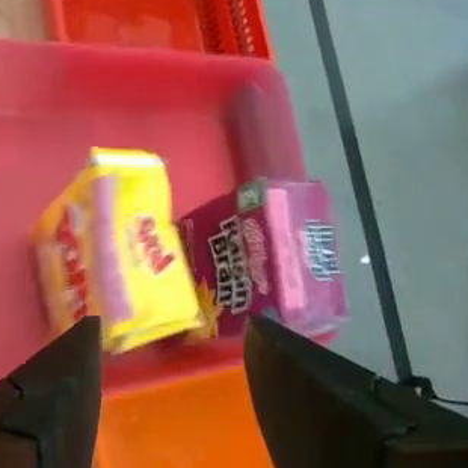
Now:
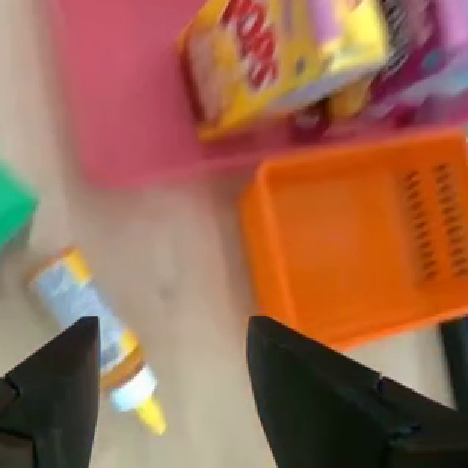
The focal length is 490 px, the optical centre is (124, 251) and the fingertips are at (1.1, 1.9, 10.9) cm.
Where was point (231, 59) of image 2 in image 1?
[59, 281]
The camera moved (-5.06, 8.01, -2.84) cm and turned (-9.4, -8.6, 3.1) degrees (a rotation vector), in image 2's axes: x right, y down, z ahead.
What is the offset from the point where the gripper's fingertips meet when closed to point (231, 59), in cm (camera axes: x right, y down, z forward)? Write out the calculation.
Match in image 1: (59, 281)
Lens distortion: small
Without the rotation = (59, 281) rotated by (9.4, 8.6, -3.1) degrees = (132, 202)
Disparity in y = 202 - 59 = 143 px
Pixels from centre = 202 - 251 = -49 px
Depth = (focal length * move down - pixels from centre * move ahead) / disparity = (490 * 8.01 - (-49) * (-2.84)) / 143 = (3924.9 - 139.16) / 143 = 3785.74 / 143 = 26.5 cm
Right of the camera = (x - centre x) * depth / focal length = (231 - 124) * 26.5 / 490 = 5.8 cm
Down from the camera = (y - centre y) * depth / focal length = (59 - 251) * 26.5 / 490 = -10.4 cm
Offset = (right, down, depth) - fingertips = (5.8, -10.4, 26.5) - (1.1, 1.9, 10.9) = (4.7, -12.3, 15.6) cm
Between the fingers? no
